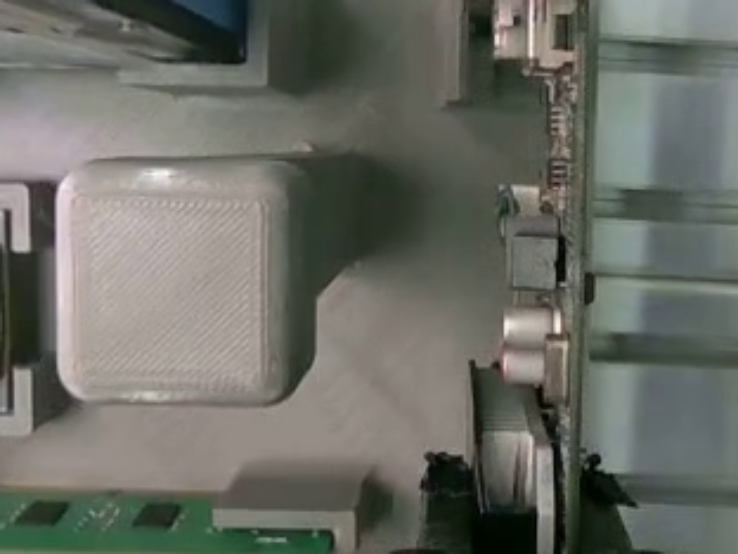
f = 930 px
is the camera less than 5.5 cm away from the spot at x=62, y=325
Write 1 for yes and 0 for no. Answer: 0
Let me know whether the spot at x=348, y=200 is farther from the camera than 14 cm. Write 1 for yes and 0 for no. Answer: 1
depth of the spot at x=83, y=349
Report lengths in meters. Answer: Depth: 0.114 m.
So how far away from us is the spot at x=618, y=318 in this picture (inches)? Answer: The spot at x=618, y=318 sits about 10.0 in away.
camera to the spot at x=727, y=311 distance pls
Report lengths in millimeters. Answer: It's about 251 mm away.
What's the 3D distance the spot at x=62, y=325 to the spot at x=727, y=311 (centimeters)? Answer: About 19.2 cm, straight-line.
